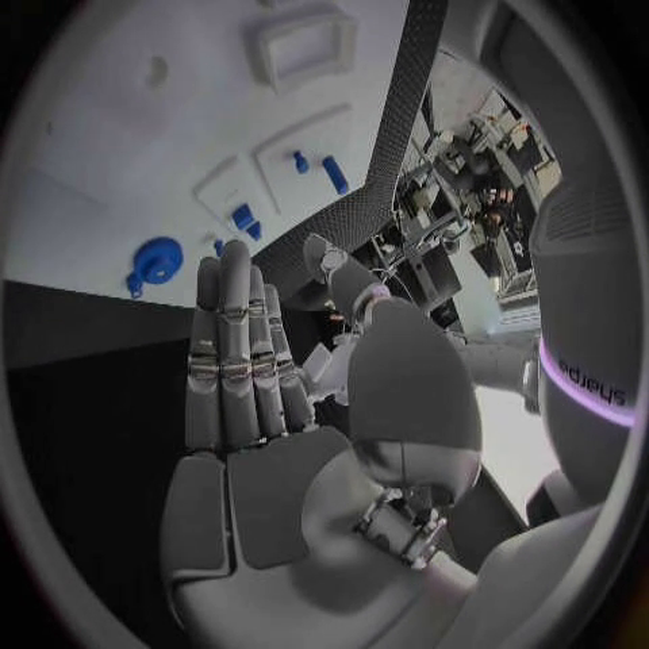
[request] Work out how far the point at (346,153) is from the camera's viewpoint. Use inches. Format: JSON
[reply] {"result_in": 7.9}
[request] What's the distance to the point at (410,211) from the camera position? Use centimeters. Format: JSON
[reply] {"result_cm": 119.9}
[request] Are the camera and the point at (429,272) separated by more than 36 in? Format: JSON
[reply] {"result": true}
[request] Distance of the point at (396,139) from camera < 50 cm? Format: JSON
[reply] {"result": true}
